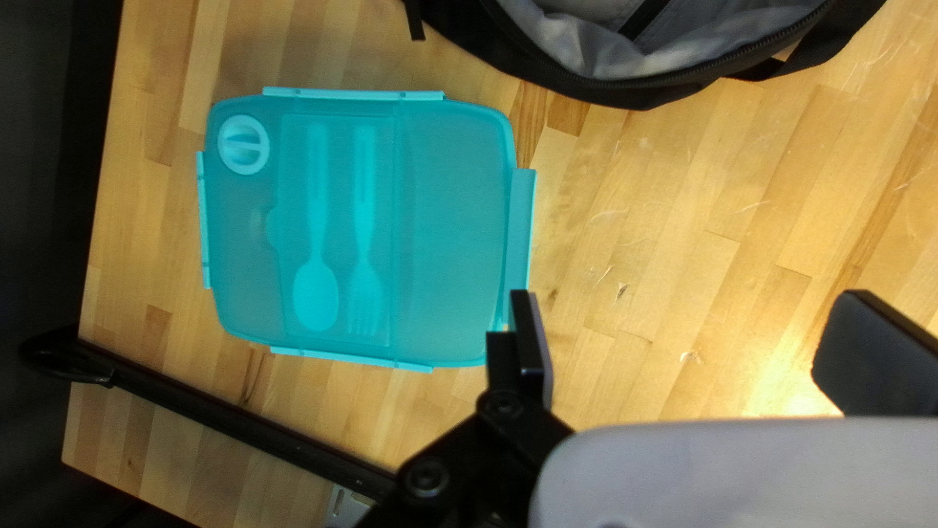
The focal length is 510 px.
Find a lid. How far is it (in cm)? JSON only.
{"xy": [366, 193], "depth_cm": 32.9}
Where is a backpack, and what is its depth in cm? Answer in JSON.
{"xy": [623, 54], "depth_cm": 33.3}
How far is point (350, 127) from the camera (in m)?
0.323
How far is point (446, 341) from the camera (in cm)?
34.1
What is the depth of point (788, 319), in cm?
38.9
